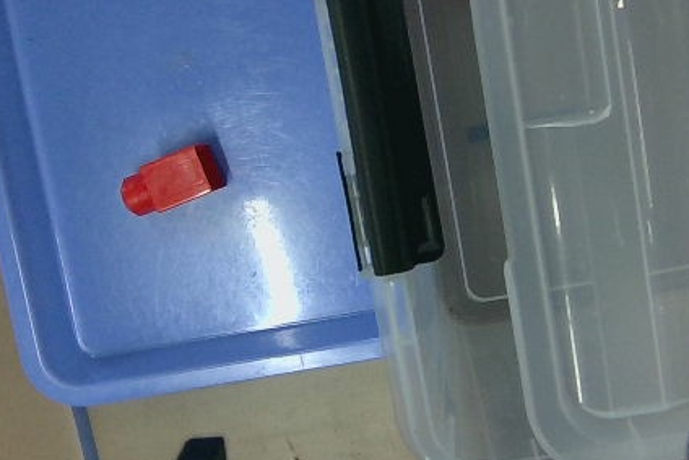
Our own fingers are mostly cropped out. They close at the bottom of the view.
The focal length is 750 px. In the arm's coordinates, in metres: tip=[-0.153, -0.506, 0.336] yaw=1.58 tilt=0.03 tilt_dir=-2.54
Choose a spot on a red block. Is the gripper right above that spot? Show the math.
Red block: pixel (189, 173)
Spot straight below the gripper: (437, 269)
Gap right in the picture ~ -0.152 m
Gap up in the picture ~ 0.031 m
Picture right, in the arm's axes = (cos(yaw), sin(yaw)) = (cos(1.58), sin(1.58)) = (-0.009, 1.000)
Picture up, in the arm's axes = (-sin(yaw), cos(yaw)) = (-1.000, -0.009)
Move = gap right * picture right + gap up * picture up = -0.152 * (-0.009, 1.000) + 0.031 * (-1.000, -0.009) = (-0.030, -0.152) m
Target = tip + move = (-0.153, -0.506) + (-0.030, -0.152) = (-0.183, -0.658) m
Length of the move = sqrt((-0.030)**2 + (-0.152)**2) = 0.155 m
Lined up (within 0.02 m)? 0.155 >= 0.02, so no
